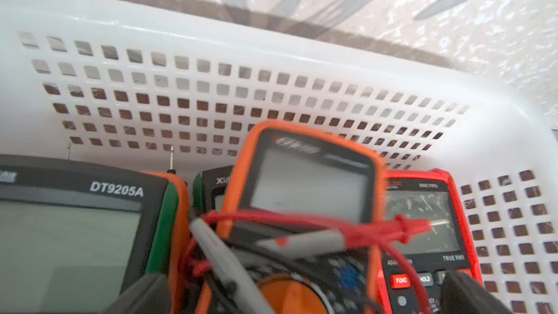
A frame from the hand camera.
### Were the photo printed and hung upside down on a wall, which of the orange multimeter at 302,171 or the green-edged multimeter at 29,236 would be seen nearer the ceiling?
The green-edged multimeter.

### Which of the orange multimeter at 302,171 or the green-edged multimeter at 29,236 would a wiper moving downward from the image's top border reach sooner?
The orange multimeter.

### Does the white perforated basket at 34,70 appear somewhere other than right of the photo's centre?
Yes.

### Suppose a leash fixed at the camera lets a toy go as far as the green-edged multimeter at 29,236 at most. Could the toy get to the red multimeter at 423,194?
No.

